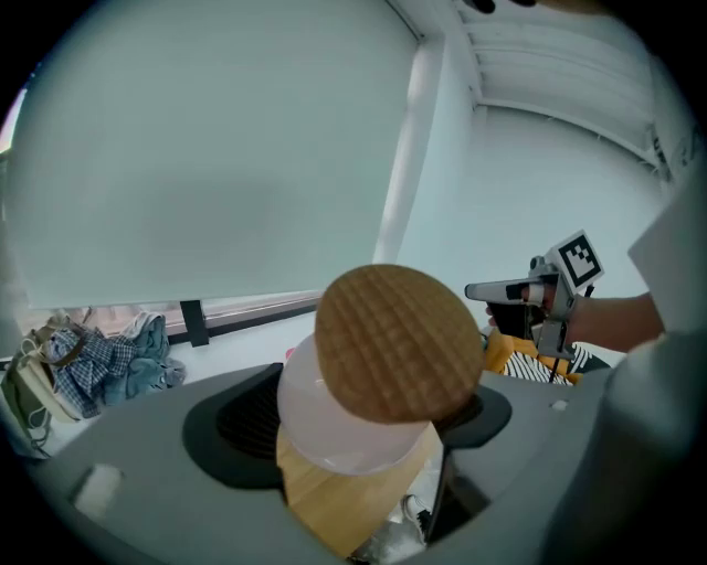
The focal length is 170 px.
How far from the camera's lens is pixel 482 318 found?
1492 millimetres

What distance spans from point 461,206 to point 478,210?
0.194m

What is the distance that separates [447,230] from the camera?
1543 millimetres

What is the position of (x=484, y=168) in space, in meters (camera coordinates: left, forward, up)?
(-1.401, 1.324, 1.219)

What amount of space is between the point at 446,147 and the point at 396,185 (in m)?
0.610

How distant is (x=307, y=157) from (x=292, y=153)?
0.066 m

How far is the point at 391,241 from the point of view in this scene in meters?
1.004

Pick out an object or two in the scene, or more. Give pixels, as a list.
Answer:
- round cork lid [398, 343]
- container [354, 425]

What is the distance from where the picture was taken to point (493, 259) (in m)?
1.443

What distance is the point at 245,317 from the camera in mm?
787

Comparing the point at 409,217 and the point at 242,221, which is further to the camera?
the point at 409,217

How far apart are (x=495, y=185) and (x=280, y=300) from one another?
2.290m

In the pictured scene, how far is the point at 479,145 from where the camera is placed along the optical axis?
1.274m

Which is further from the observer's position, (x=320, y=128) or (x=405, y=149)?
(x=405, y=149)

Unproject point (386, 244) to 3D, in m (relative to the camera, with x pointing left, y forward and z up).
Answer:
(-0.199, 1.029, 0.230)

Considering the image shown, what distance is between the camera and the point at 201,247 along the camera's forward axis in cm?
44.0

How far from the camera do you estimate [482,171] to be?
1.346m

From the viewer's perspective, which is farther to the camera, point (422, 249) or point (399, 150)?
point (422, 249)
